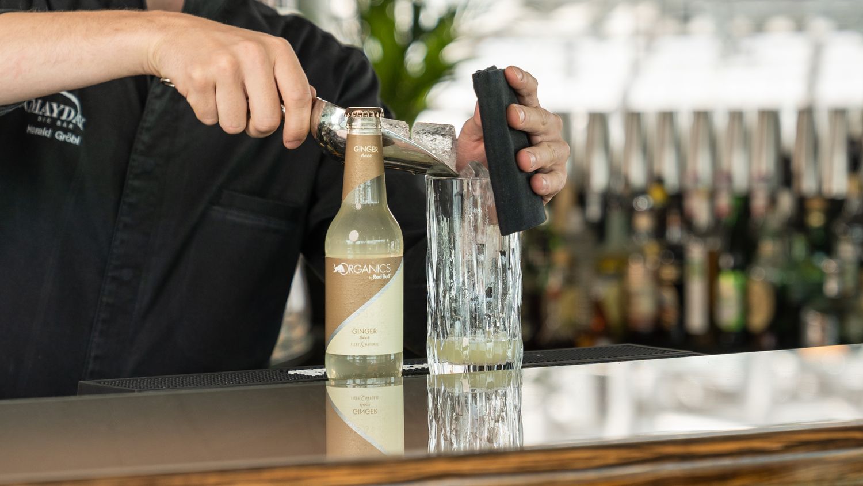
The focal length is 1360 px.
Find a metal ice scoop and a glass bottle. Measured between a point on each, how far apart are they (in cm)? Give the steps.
Metal ice scoop: pixel (396, 141), depth ≈ 118.2 cm
Glass bottle: pixel (363, 262), depth ≈ 112.4 cm
Difference across the image ≈ 10.8 cm
Depth difference = 118.2 - 112.4 = 5.8 cm
Total distance = √(difference across the image² + depth difference²) = √(10.8² + 5.8²) = 12.3 cm
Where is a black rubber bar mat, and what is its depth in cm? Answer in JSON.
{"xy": [405, 370], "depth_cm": 124.0}
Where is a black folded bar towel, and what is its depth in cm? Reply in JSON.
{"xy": [503, 155], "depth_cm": 119.8}
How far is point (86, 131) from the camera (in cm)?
154.9
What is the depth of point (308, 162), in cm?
168.4
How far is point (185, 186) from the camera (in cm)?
159.1
